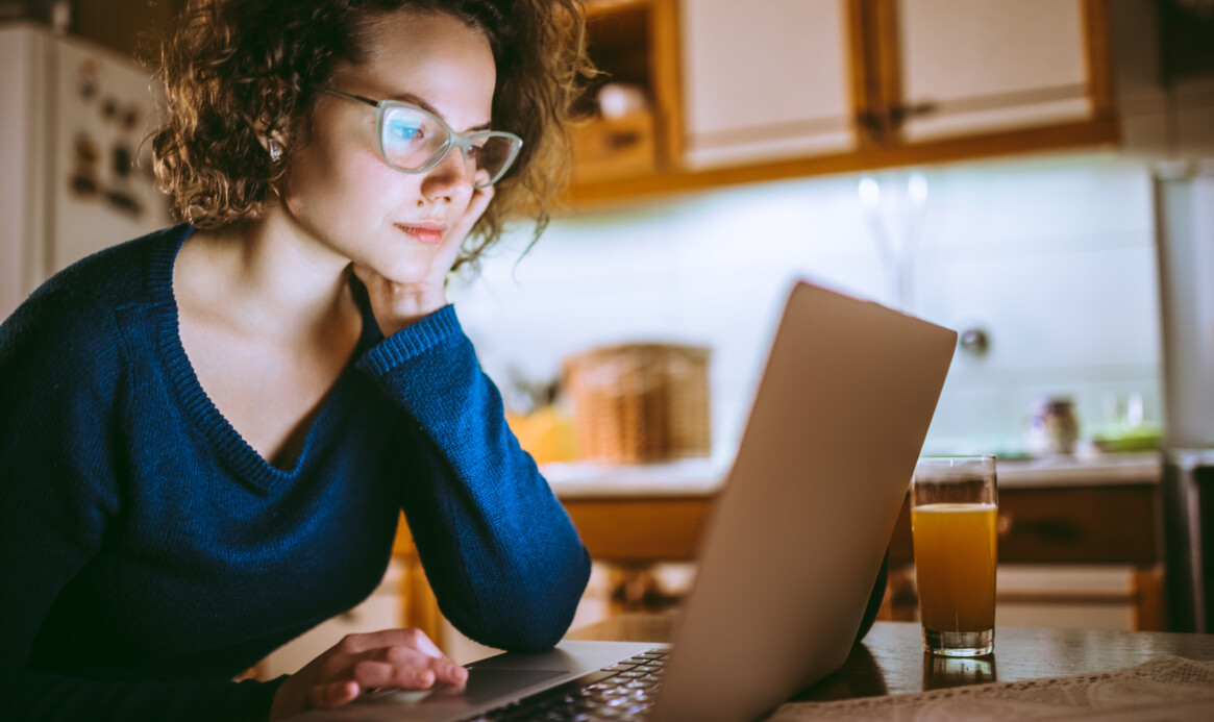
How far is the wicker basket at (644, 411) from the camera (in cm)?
234.8
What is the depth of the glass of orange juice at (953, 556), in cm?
72.4
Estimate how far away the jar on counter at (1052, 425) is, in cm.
211.5
